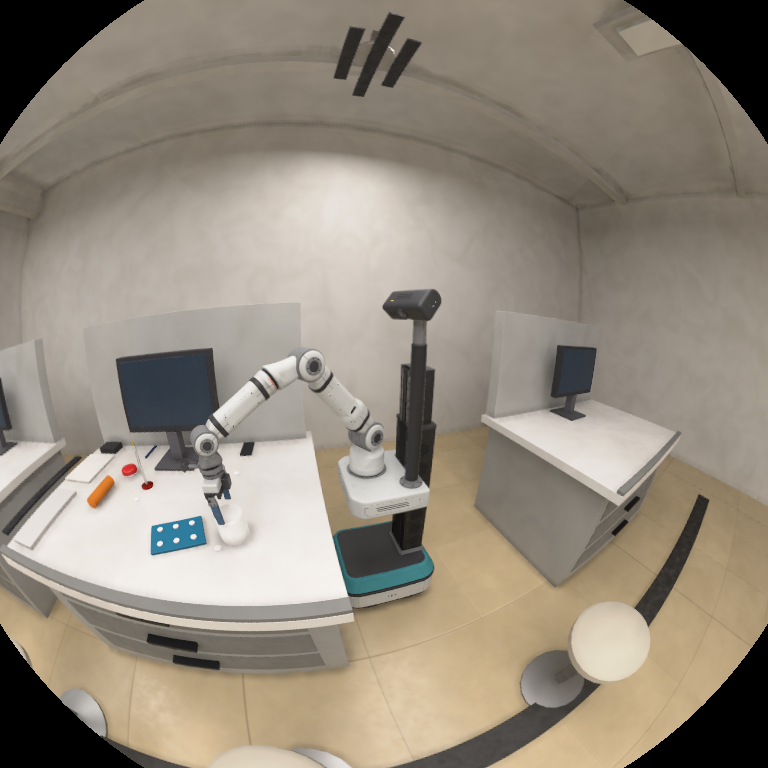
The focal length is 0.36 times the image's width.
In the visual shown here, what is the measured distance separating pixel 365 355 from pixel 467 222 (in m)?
1.981

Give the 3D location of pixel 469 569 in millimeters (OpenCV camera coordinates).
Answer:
(516, 1119, 1327)

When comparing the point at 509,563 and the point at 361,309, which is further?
the point at 361,309

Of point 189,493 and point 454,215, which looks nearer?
point 189,493

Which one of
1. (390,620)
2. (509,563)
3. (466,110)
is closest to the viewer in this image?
(390,620)

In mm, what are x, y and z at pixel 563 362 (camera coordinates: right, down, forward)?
(1202, -144, 1553)

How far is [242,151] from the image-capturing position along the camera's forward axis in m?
1.776

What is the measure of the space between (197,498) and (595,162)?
15.137ft

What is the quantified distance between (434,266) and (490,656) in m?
3.222

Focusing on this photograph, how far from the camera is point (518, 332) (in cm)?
160.0

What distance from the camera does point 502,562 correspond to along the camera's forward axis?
134.4 centimetres

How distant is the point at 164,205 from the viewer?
1671 mm

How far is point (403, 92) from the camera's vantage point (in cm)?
144.6

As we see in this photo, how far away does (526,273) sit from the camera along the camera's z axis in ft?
10.272

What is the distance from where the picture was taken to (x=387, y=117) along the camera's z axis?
1857mm

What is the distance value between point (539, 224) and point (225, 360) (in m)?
4.161

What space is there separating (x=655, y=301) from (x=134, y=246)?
20.581 feet

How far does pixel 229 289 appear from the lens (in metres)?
2.162

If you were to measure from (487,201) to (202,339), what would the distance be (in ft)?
11.147

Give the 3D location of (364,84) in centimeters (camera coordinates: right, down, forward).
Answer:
(-13.5, -206.8, 105.6)

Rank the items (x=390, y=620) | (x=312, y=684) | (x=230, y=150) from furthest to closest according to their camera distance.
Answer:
(x=230, y=150) → (x=390, y=620) → (x=312, y=684)

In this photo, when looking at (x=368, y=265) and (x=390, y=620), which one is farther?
(x=368, y=265)

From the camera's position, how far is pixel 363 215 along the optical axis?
2.365 metres
